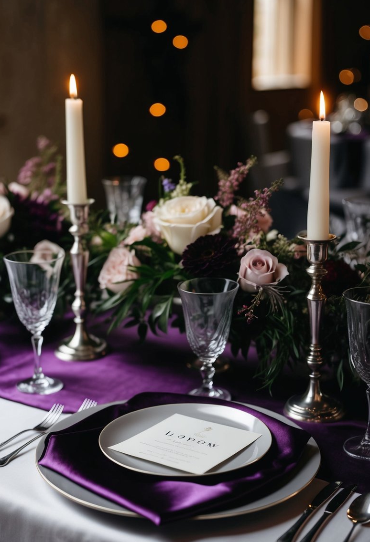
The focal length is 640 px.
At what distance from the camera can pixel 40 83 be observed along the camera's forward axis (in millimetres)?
3444

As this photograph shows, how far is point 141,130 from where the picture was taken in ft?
14.6

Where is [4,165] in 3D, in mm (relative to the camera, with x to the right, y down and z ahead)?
(-921, -538, 3262)

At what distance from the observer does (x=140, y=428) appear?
87 cm

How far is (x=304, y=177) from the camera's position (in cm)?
438

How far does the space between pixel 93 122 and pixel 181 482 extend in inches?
138

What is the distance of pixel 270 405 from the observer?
1038 mm

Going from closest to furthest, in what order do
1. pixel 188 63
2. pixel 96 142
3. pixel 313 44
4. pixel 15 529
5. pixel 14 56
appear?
pixel 15 529 → pixel 14 56 → pixel 96 142 → pixel 188 63 → pixel 313 44

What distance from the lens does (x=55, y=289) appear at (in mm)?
1120

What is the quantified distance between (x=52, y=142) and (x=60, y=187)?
203 cm

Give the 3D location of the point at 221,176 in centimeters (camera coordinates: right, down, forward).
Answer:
(7, -17, 117)

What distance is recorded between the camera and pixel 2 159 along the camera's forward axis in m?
3.24

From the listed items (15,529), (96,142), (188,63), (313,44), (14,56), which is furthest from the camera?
(313,44)

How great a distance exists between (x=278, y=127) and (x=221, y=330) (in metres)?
6.27

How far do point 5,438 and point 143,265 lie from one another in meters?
0.42

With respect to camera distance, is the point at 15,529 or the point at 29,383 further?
the point at 29,383

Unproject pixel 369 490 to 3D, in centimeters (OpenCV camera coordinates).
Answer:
(23, 27, 78)

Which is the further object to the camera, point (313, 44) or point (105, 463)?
point (313, 44)

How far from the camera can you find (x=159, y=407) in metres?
0.92

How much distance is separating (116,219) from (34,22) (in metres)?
2.31

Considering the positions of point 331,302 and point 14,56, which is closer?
point 331,302

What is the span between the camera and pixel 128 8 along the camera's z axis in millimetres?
4116

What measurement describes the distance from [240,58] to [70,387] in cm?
511
